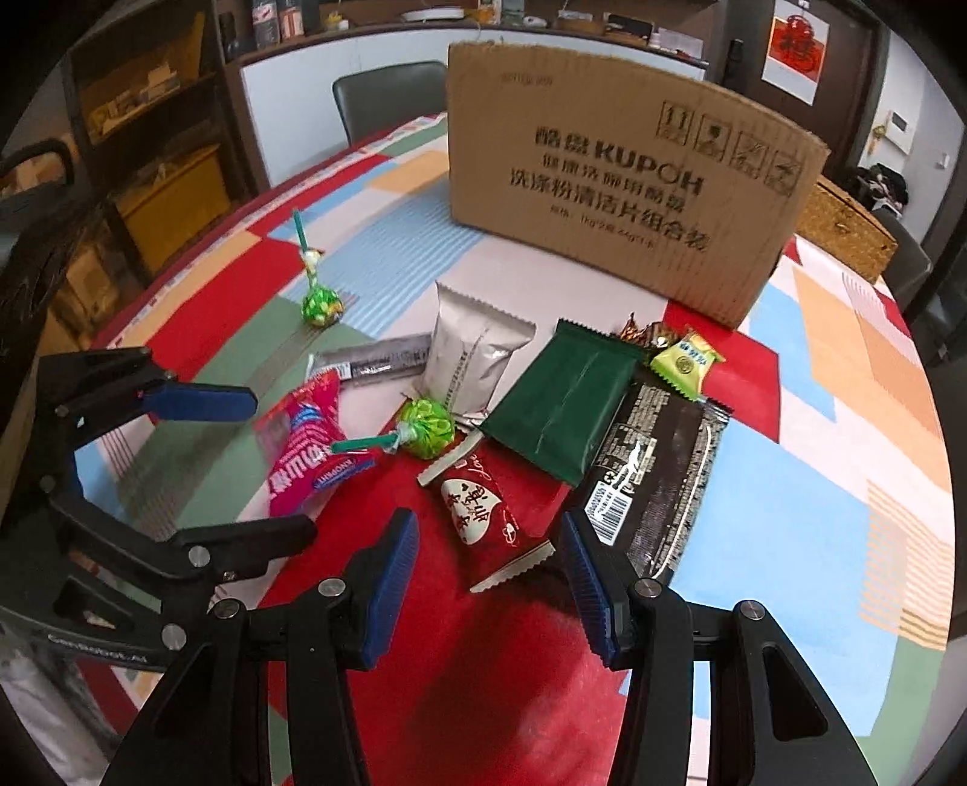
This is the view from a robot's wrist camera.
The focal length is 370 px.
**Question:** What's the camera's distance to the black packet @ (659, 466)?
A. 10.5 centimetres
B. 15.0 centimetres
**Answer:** B

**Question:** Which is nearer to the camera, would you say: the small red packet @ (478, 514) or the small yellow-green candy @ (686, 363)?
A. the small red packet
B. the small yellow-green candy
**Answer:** A

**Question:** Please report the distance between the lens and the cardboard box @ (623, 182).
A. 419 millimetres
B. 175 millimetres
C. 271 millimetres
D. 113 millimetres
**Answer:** B

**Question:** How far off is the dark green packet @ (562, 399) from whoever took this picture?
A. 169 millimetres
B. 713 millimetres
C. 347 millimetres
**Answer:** A

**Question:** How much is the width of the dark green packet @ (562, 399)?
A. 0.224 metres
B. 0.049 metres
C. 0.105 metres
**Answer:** B

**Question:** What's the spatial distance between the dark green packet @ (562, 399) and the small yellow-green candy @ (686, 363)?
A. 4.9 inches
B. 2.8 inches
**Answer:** B

